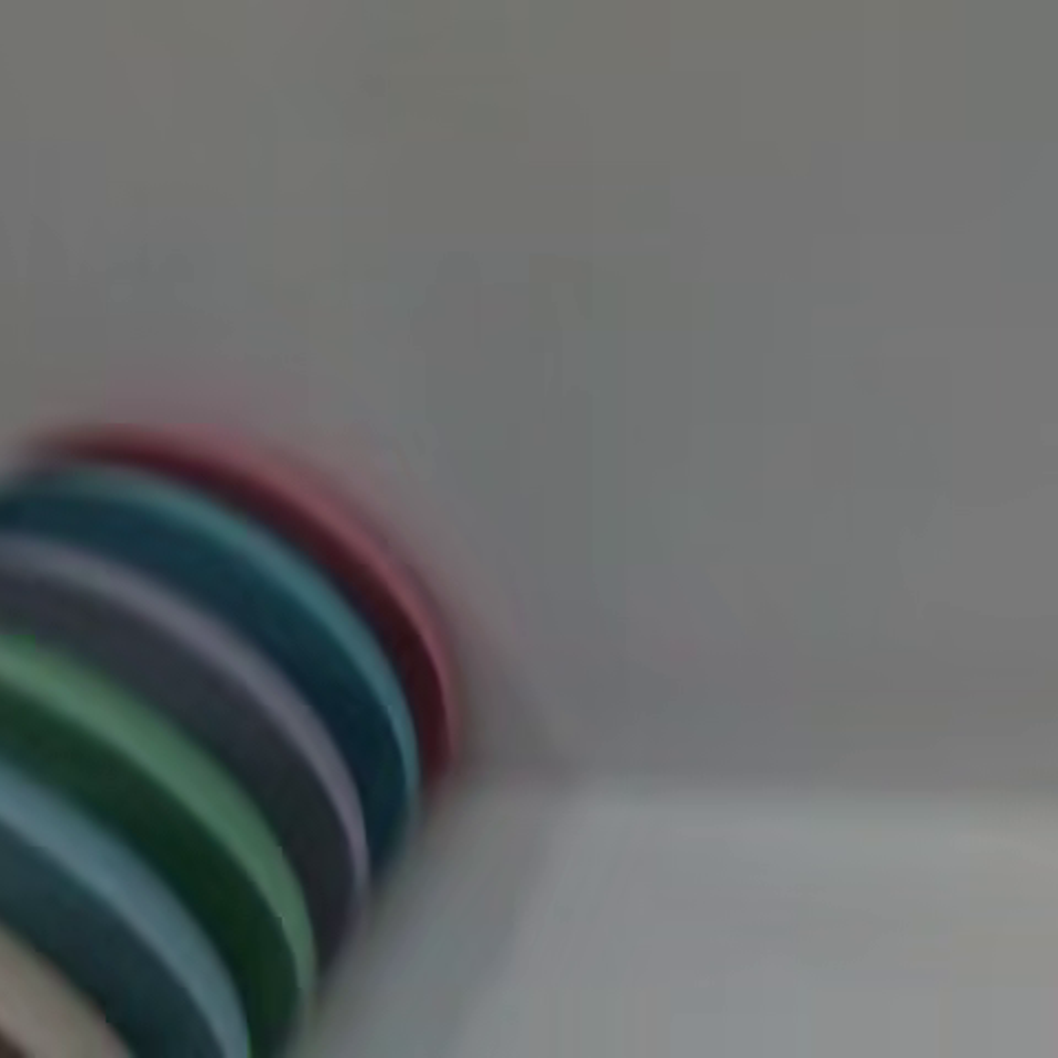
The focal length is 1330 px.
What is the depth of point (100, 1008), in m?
0.328
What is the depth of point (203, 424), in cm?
45.5
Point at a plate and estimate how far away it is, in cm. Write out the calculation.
Pixel: (80, 605)
Edge pixels: (8, 538), (367, 881)
Apparent size = √((367 - 8)² + (881 - 538)²) = 497 px
True size ≈ 15.5 cm
Distance = focal length × true size / apparent size = 1330 × 15.5 / 497 = 41.5 cm
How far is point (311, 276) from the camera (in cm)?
40.1
